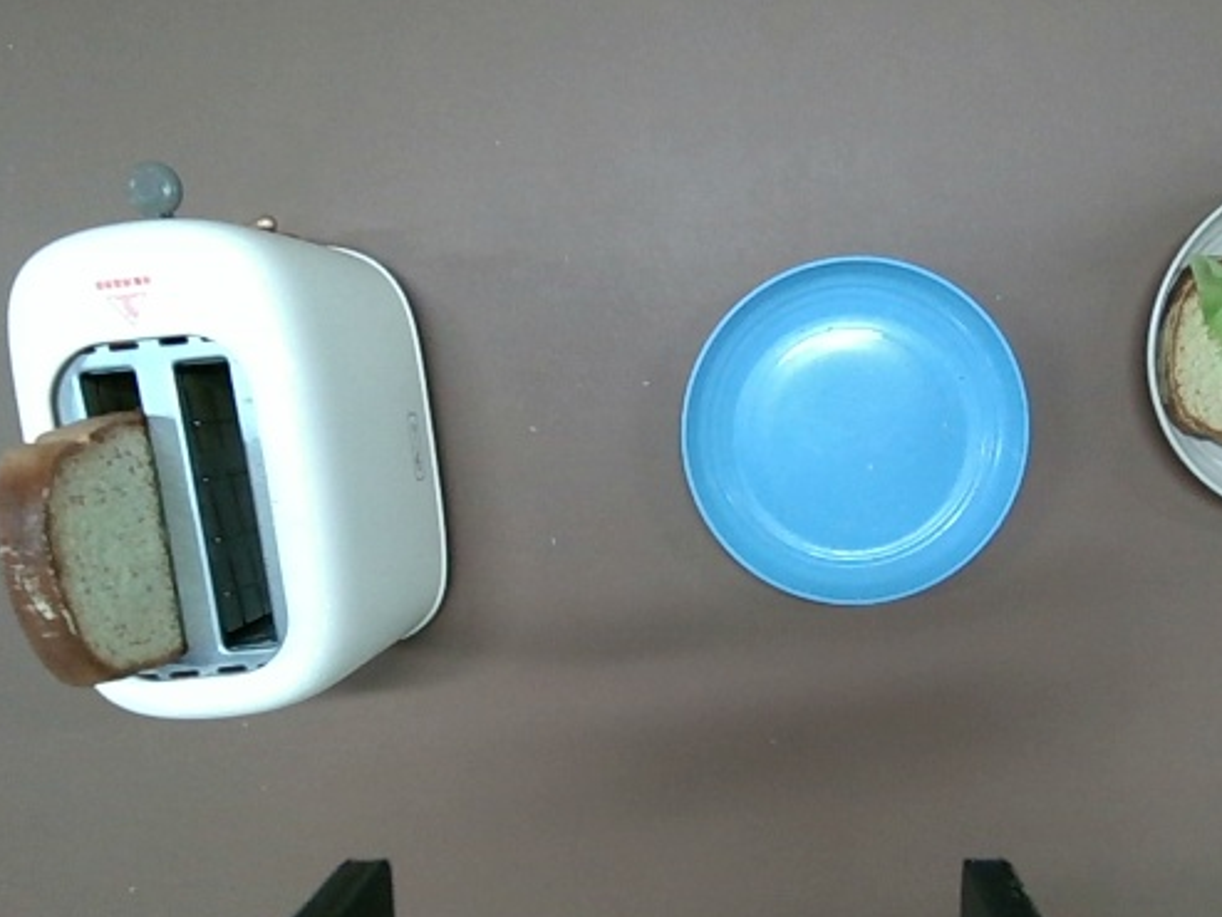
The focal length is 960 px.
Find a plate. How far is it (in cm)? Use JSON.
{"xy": [858, 417], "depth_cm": 56.5}
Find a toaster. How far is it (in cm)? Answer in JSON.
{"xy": [263, 345], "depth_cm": 41.1}
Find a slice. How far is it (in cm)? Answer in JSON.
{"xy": [80, 524], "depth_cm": 37.1}
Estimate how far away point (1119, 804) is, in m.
0.603
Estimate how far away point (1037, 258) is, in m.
0.558
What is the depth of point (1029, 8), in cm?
53.8
